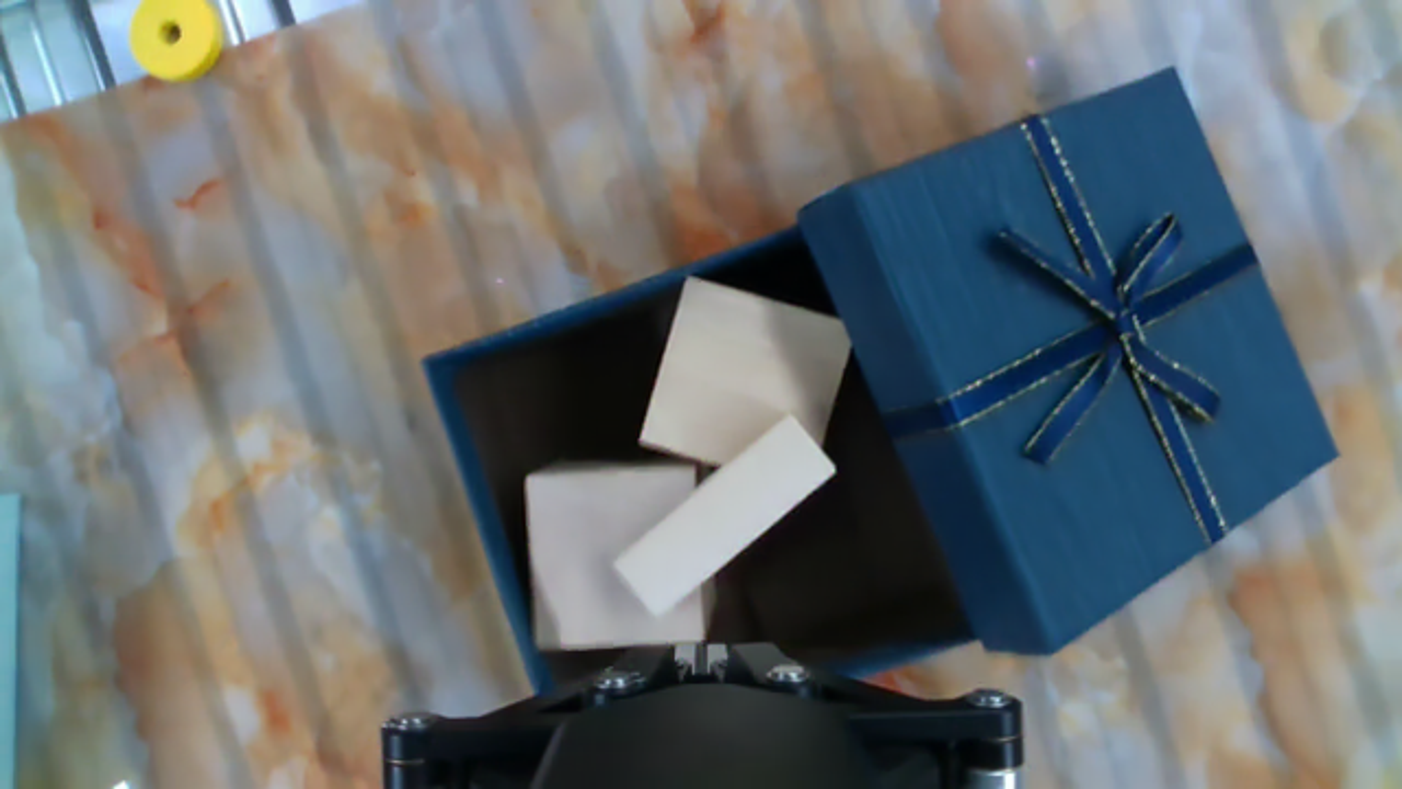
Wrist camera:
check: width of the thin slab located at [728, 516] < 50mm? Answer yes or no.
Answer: Yes
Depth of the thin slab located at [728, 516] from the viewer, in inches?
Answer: 12.6in
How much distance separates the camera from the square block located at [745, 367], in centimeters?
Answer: 33.4cm
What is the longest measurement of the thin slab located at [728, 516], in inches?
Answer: 3.0in
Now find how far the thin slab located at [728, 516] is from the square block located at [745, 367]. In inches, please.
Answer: 2.0in
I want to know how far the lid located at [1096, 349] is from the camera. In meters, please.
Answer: 0.315m
